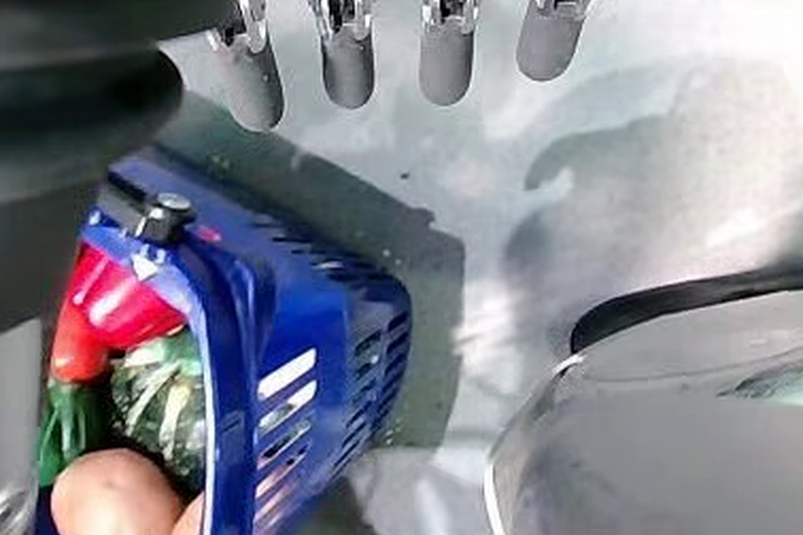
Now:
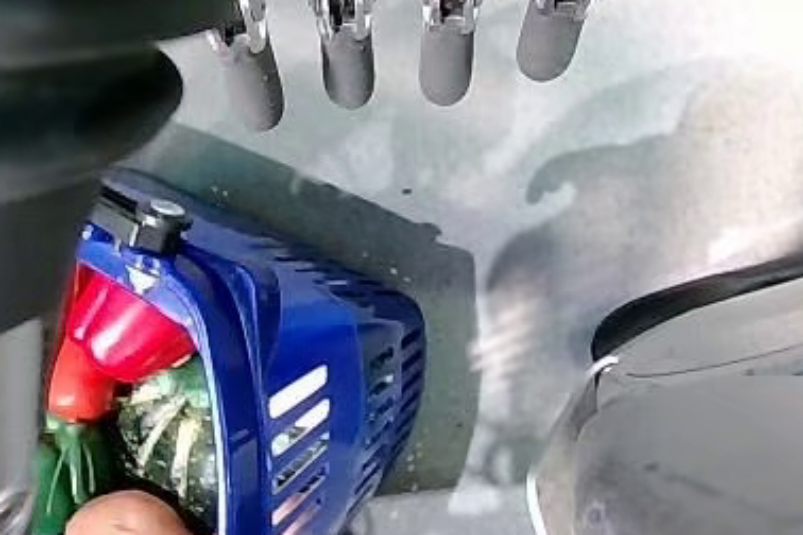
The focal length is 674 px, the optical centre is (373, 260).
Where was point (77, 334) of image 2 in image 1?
[76, 299]
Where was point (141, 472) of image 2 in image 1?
[130, 432]
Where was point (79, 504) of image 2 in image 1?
[69, 459]
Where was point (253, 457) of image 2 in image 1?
[241, 434]
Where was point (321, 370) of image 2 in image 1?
[310, 354]
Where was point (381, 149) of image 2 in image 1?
[382, 132]
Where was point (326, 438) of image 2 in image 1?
[311, 416]
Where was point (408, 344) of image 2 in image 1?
[395, 327]
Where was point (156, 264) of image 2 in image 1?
[160, 254]
